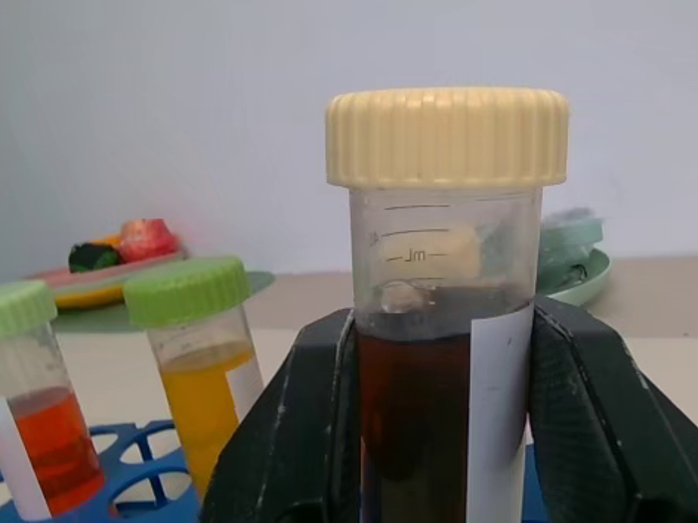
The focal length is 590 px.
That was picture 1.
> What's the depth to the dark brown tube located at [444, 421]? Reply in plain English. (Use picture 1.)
I'd say 8 cm.
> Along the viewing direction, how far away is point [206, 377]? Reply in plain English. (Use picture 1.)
That's 17 cm.
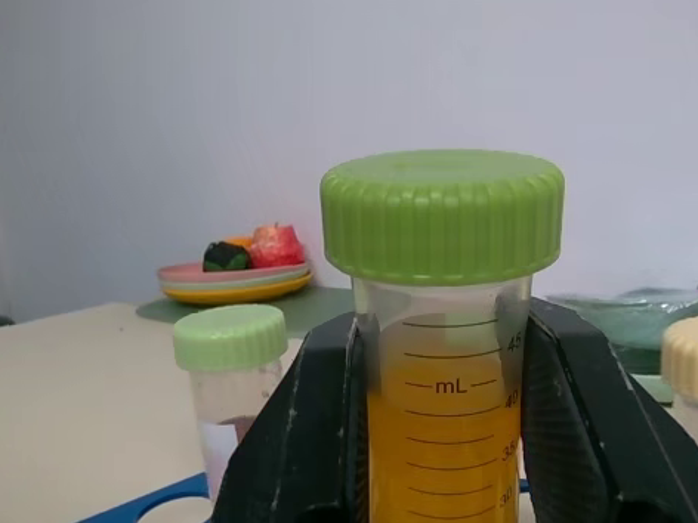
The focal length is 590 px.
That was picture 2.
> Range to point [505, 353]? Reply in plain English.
The camera is 8 cm from point [505, 353].
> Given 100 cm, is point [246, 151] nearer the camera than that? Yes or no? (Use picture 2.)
yes
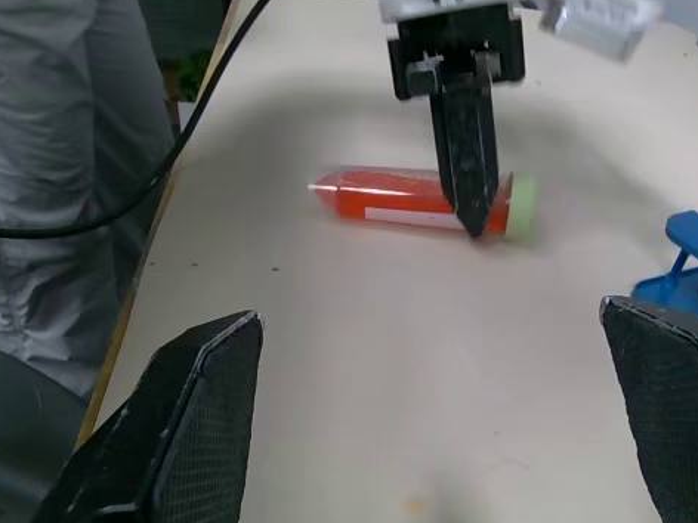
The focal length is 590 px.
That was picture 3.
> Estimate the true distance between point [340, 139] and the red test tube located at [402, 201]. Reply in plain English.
That's roughly 11 cm.
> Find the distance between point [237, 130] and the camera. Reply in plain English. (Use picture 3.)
Maybe 38 cm.
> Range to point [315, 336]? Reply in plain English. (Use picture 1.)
It's 8 cm away.
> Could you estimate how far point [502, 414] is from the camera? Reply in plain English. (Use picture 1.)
Looks like 8 cm.
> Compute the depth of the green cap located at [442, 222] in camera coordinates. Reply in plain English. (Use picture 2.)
Depth: 7 cm.
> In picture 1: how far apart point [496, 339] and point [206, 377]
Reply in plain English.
I get 11 cm.
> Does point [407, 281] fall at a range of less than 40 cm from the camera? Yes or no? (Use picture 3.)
yes
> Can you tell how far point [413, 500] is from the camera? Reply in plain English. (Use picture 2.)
Close to 9 cm.
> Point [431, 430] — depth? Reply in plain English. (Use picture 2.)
Depth: 8 cm.
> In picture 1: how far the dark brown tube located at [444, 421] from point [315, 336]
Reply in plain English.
Around 2 cm, point to point.
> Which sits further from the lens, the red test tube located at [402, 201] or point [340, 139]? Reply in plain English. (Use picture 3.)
point [340, 139]
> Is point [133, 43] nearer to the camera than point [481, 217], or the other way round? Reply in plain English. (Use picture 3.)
Point [481, 217] is nearer the lens.
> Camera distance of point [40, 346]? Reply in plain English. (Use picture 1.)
It's about 19 cm away.
